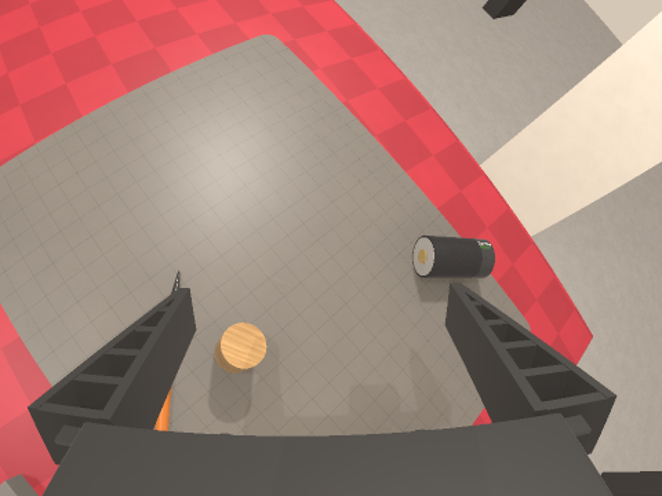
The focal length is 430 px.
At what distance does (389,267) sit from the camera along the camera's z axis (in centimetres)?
33.3

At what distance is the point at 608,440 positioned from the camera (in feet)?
4.714

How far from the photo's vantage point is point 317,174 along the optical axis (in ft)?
1.116

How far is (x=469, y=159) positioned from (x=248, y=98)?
0.728 feet

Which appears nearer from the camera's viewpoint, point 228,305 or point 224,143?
point 228,305

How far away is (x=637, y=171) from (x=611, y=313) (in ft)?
2.767

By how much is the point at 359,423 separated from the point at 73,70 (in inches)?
14.09

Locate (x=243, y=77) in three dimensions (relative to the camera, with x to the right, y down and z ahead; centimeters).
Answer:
(-7.6, -14.8, 35.0)

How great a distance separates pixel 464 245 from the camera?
0.326 m

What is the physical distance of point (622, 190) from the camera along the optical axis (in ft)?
6.856

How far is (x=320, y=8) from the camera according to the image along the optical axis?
0.420m

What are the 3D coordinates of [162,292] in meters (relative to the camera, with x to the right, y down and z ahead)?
(-0.110, 0.029, 0.266)

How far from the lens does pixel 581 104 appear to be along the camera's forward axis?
1169 mm

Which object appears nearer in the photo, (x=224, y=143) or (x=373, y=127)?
(x=224, y=143)

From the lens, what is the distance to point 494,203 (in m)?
0.403

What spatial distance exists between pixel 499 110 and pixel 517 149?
514mm
